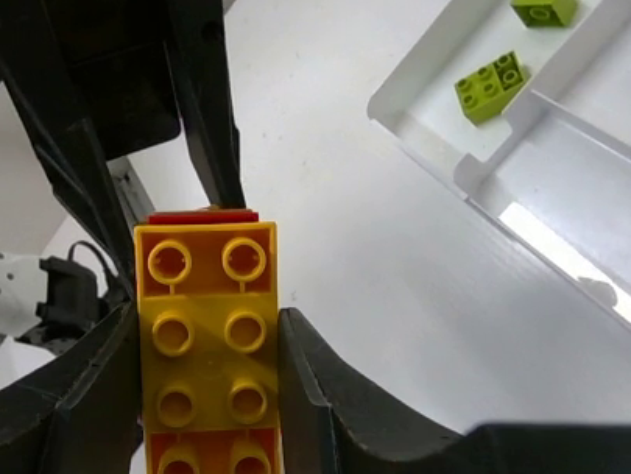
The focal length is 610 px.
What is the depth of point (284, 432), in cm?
12.4
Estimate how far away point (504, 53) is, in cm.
46.4
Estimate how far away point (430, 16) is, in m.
0.531
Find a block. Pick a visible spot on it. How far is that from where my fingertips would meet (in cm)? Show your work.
Where the fingertips would meet: at (210, 317), depth ≈ 14.9 cm
Block: at (544, 2), depth ≈ 42.1 cm
Ahead = object depth − fingertip depth = 42.1 − 14.9 = 27.2 cm
Right of the fingertips ≈ 22.1 cm
Down from the fingertips ≈ -18.3 cm
Distance = √(ahead² + right² + down²) = √(27.2² + 22.1² + (-18.3)²) = 39.5 cm
